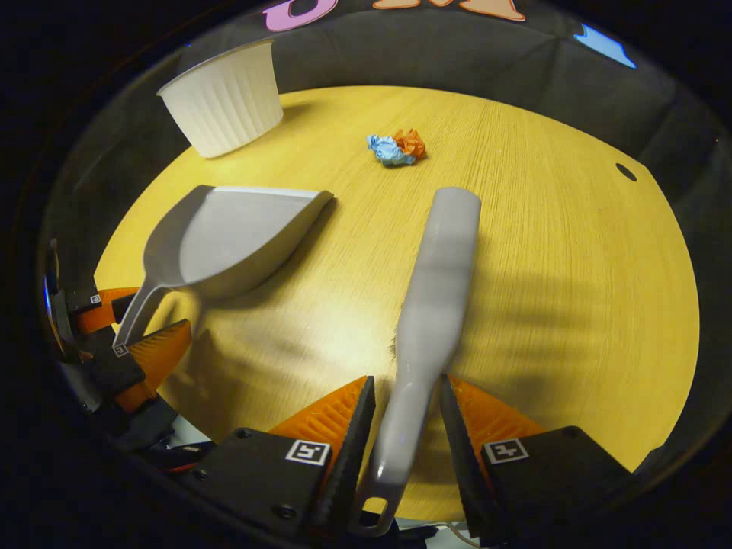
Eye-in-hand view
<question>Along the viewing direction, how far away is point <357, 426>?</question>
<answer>Roughly 0.086 m.</answer>
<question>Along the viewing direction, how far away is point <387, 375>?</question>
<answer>Roughly 0.155 m.</answer>
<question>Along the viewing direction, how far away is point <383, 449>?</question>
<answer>Roughly 0.088 m.</answer>
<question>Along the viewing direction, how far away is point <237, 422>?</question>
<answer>Roughly 0.153 m.</answer>
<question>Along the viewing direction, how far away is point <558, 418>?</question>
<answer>Roughly 0.114 m.</answer>
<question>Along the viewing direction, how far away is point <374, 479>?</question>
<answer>Roughly 0.078 m.</answer>
